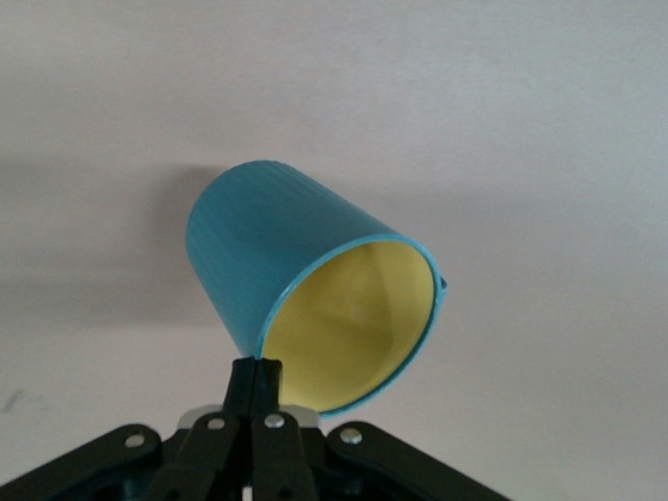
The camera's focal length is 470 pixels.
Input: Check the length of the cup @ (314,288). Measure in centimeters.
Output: 11.4 centimeters
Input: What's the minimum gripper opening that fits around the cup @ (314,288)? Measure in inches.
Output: 2.7 inches
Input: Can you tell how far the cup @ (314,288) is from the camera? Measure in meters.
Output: 0.235 meters
